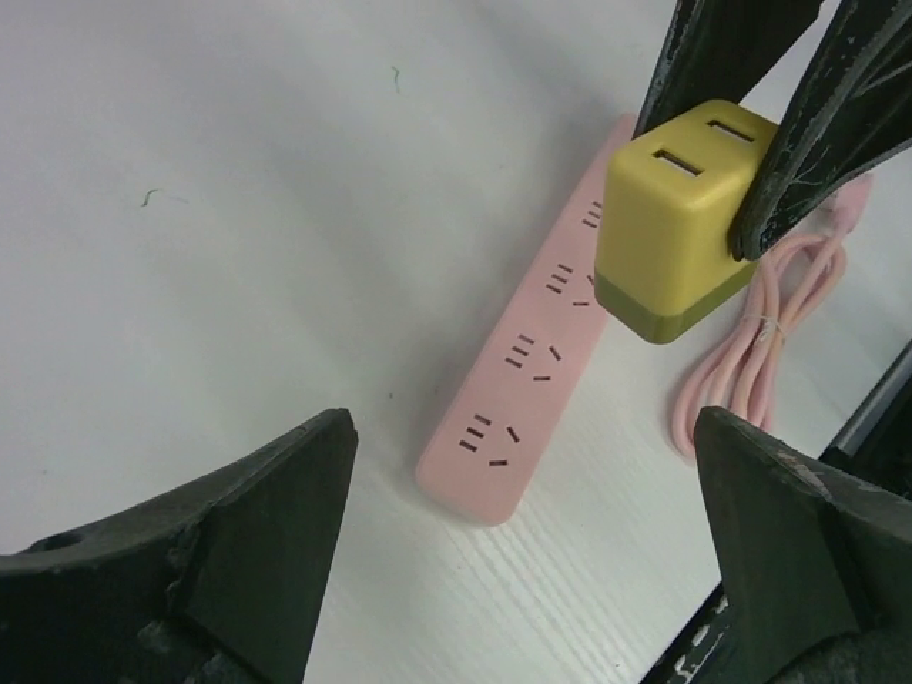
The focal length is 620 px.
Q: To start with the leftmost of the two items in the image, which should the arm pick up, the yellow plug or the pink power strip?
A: The pink power strip.
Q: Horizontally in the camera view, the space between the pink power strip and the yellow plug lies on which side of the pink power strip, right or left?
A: Right.
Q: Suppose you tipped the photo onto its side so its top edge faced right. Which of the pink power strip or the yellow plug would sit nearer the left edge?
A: The pink power strip.
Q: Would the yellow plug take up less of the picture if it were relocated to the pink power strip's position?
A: Yes.
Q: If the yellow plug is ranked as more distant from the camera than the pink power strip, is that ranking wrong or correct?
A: Wrong.
